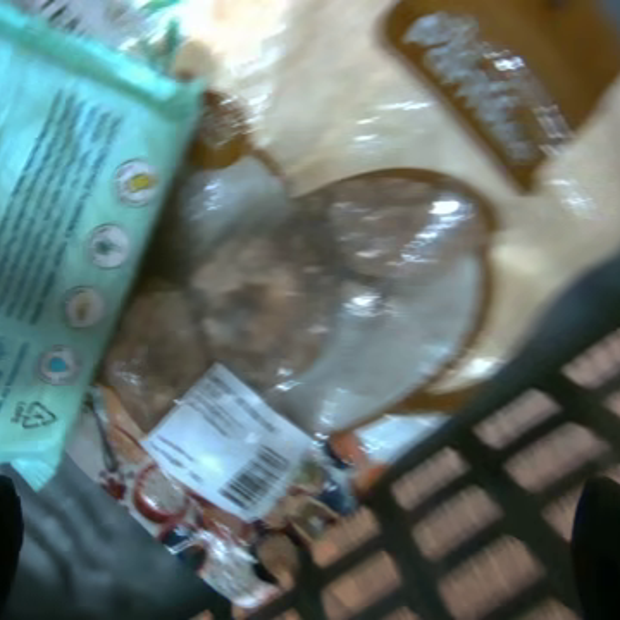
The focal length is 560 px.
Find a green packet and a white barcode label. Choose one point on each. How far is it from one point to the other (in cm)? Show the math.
Green packet: at (16, 136), depth ~ 13.8 cm
White barcode label: at (226, 446), depth ~ 18.2 cm
Offset across the image ~ 9.9 cm
Depth offset = 18.2 - 13.8 = 4.4 cm
Straight-line distance = sqrt(offset across the image**2 + depth offset**2) = sqrt(9.9**2 + 4.4**2) = 10.8 cm
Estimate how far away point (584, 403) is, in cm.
17.4
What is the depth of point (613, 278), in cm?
19.7
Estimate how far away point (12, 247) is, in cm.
14.5
